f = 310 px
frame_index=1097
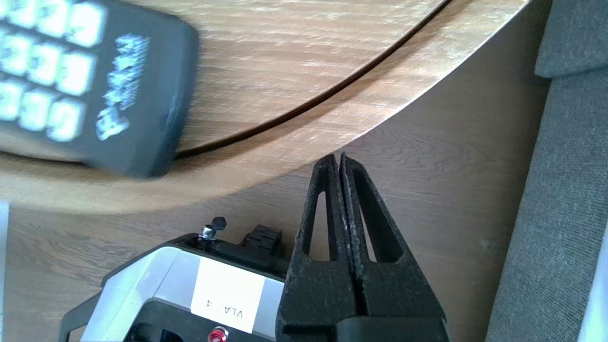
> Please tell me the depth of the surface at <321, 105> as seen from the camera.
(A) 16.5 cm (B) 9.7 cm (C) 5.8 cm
(B)
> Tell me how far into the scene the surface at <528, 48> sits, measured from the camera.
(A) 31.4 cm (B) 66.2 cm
(B)
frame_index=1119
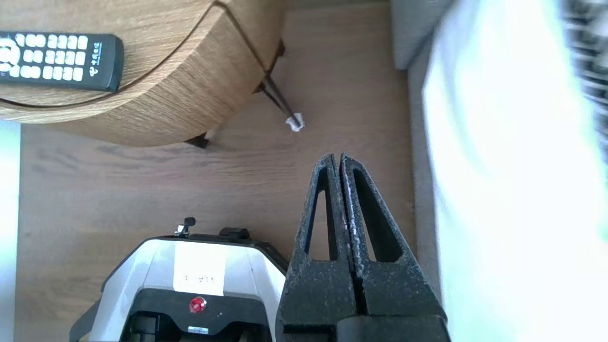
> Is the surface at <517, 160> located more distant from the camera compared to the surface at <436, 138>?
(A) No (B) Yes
(A)
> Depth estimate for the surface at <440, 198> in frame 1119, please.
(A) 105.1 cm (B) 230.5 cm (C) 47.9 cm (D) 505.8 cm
(C)
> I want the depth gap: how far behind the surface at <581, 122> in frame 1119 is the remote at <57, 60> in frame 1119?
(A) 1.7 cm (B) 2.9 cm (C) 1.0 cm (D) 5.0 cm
(D)
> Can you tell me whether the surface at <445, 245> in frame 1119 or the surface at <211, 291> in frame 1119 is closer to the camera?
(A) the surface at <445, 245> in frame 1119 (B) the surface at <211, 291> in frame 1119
(A)
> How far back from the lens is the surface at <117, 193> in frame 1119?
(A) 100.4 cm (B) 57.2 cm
(A)
